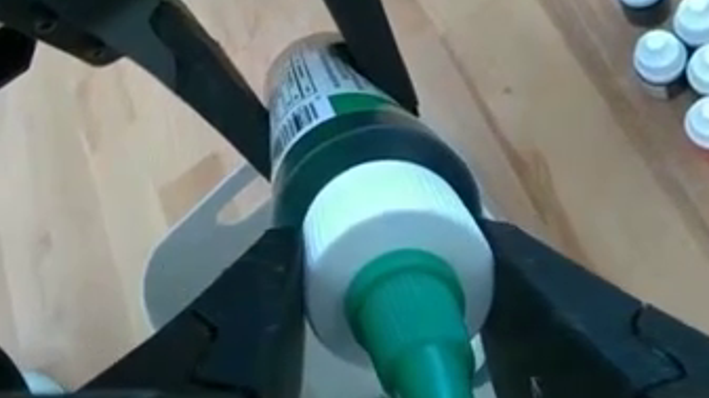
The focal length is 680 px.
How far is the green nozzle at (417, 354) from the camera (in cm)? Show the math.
True size ≈ 1.1 cm
Opposite edges: (379, 374), (465, 330)
Size in the image = √((465 - 379)² + (374 - 330)²) = 97 px
Depth = focal length · true size / size in the image = 680 · 1.1 / 97 = 7.7 cm
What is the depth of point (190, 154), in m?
0.397
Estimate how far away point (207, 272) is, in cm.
29.8
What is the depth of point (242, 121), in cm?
14.4
